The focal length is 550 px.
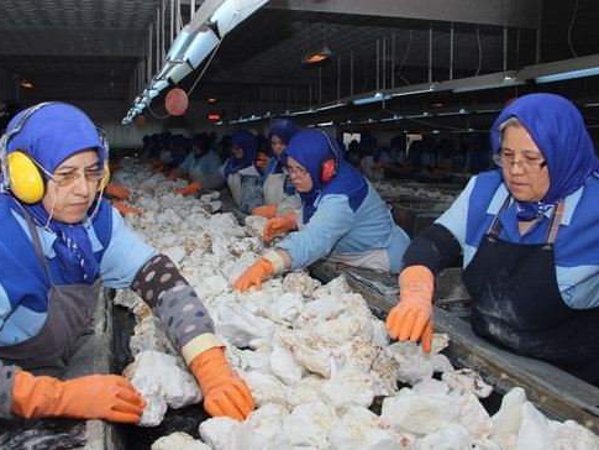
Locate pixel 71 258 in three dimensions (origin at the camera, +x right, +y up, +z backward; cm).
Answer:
(-69, -10, -163)

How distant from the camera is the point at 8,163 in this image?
150 centimetres

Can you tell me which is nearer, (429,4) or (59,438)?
(59,438)

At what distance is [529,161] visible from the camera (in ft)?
6.70

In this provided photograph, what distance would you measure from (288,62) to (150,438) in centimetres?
1207

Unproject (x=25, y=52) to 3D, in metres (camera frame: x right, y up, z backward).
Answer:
(-4.31, 2.71, -8.45)

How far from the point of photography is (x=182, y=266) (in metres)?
3.14

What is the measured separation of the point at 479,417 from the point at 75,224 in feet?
4.28

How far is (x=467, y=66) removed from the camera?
1183 centimetres

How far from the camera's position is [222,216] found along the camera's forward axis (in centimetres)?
453

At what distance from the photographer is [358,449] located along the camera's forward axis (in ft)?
4.39

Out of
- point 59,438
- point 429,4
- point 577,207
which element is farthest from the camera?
point 429,4

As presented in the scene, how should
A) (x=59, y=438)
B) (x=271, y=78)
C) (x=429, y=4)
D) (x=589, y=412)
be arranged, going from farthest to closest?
(x=271, y=78) > (x=429, y=4) > (x=589, y=412) > (x=59, y=438)

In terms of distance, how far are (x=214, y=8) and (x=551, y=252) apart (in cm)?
175

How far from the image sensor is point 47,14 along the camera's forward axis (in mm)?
7150

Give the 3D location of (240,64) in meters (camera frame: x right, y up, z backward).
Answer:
(-1.43, 3.85, -13.23)

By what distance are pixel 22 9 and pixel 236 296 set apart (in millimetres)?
6182

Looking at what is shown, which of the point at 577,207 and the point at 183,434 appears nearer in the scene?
the point at 183,434

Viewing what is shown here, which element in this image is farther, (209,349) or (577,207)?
(577,207)

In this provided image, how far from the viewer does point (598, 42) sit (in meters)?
9.86

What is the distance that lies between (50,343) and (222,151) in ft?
37.0

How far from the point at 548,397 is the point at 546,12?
7.33 meters

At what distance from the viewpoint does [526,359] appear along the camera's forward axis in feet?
6.92
